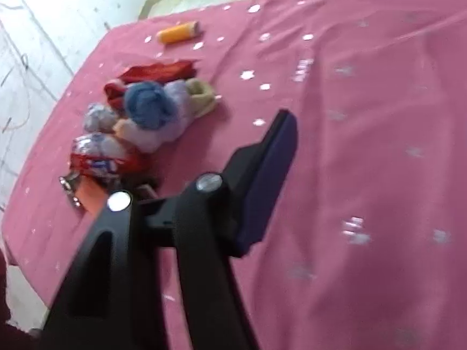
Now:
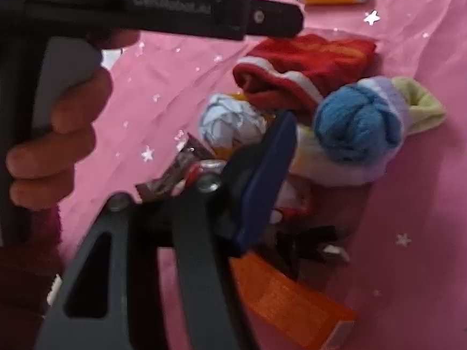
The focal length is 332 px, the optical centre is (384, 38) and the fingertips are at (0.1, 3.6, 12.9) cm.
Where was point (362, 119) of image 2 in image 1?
[141, 96]
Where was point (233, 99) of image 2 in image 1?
[101, 104]
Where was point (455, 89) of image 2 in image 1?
[234, 84]
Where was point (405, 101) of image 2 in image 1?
[189, 92]
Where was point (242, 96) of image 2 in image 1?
[107, 102]
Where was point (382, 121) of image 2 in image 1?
[155, 98]
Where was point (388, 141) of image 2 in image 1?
[164, 112]
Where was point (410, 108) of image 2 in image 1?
[192, 96]
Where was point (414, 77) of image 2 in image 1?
[210, 80]
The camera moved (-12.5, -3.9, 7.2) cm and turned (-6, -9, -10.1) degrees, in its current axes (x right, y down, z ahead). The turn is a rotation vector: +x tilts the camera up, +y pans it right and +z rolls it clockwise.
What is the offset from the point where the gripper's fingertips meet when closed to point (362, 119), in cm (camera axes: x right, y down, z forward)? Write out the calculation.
Match in image 1: (141, 96)
Lens distortion: too large to triangulate
Depth ≈ 12.6 cm
Right of the camera = (x - centre x) · depth / focal length = (362 - 384) · 12.6 / 332 = -0.8 cm
Down from the camera = (y - centre y) · depth / focal length = (119 - 38) · 12.6 / 332 = 3.1 cm
From the fingertips = (right, down, depth) - fingertips = (-0.8, 3.1, 12.6) - (0.1, 3.6, 12.9) = (-0.9, -0.5, -0.3) cm
Between the fingers? yes
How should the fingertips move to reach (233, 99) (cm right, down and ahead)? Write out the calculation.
Match in image 1: (101, 104)
Lens distortion: large, but it mostly cancels out here
Without the rotation = (101, 104) rotated by (6, 9, 10.1) degrees = (179, 23)
Disparity in y = 23 - 99 = -76 px
Pixels from centre = 23 - 38 = -15 px
Depth = (focal length · move down - pixels from centre · move ahead) / disparity = (332 · (-3.9) - (-15) · 7.2) / (-76) = (-1294.8 - (-108)) / (-76) = -1186.8 / (-76) = 15.6 cm
Right of the camera ≈ -7.7 cm
Down from the camera ≈ 3.1 cm
From the fingertips = (right, down, depth) - fingertips = (-7.7, 3.1, 15.6) - (0.1, 3.6, 12.9) = (-7.8, -0.5, 2.7) cm
Between the fingers? no
